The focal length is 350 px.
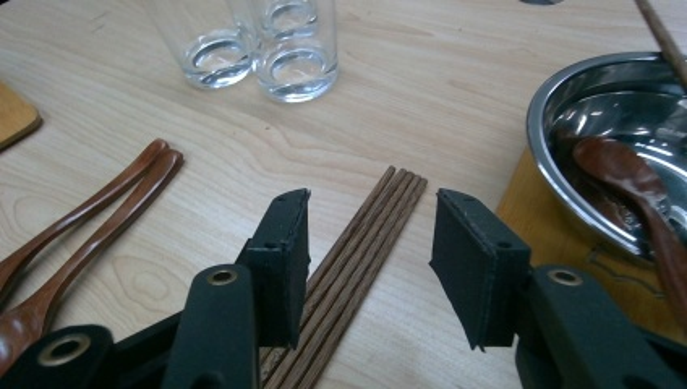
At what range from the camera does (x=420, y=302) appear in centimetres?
17.3

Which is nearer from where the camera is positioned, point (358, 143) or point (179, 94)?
point (358, 143)

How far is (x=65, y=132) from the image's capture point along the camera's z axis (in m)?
0.273

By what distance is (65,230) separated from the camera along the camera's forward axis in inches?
8.48

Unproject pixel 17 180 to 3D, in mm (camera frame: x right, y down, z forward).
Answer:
(-231, -10, 248)

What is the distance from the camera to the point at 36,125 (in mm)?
276

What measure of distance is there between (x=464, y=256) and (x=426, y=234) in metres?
0.112

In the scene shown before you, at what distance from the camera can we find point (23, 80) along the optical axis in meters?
0.321

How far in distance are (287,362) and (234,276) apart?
0.108 m

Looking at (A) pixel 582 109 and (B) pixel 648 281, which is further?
(A) pixel 582 109

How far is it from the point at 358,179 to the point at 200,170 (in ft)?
0.352

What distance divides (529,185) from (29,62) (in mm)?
447

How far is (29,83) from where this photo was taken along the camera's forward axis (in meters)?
0.317

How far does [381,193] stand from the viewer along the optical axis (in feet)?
0.684

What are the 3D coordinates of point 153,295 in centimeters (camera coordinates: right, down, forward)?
(-10.2, 5.5, 18.8)

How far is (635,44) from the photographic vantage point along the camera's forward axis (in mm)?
269

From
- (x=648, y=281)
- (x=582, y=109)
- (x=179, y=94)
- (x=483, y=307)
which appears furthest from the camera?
(x=179, y=94)
